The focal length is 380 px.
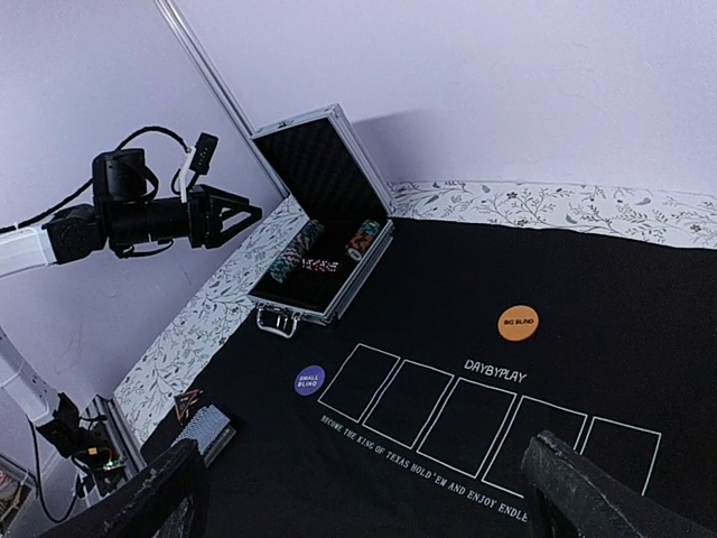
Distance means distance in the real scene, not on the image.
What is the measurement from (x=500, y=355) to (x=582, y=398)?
0.346ft

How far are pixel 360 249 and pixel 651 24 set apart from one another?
0.528 meters

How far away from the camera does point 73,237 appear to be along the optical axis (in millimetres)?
384

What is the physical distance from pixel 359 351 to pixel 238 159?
0.674 metres

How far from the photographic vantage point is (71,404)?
512 millimetres

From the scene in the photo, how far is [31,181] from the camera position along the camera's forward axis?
574 mm

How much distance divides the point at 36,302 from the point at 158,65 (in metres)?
0.605

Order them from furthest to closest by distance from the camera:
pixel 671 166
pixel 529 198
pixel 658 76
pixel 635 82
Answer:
pixel 529 198
pixel 671 166
pixel 635 82
pixel 658 76

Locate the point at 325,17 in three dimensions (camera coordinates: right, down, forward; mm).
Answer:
(-59, -427, 557)

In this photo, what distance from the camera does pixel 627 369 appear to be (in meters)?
0.304

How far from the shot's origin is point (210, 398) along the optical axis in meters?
0.550

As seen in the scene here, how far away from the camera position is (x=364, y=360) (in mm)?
478

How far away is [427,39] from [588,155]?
0.295 meters

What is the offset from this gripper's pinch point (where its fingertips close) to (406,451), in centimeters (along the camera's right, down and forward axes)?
(4.6, 13.8, 26.8)

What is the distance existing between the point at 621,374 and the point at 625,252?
17.1cm

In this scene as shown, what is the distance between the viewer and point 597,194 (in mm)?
490

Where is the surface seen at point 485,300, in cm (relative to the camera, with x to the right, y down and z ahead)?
(15.6, 4.2, 45.7)

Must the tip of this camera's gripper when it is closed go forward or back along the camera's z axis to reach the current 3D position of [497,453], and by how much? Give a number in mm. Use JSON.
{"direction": "forward", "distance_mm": 222}

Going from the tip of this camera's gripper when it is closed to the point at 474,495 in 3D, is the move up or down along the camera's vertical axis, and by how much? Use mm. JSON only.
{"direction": "down", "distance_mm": 157}

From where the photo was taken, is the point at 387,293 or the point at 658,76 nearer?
the point at 658,76

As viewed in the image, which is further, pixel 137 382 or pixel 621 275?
pixel 137 382

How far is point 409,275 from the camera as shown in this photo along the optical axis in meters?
0.555

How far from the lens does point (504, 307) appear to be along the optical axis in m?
0.435

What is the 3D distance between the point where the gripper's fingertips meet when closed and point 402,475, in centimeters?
29.6

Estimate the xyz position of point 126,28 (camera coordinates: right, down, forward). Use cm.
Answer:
(-54.3, -55.2, 64.9)

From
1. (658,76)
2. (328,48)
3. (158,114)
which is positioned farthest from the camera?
(158,114)

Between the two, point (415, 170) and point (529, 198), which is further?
point (415, 170)
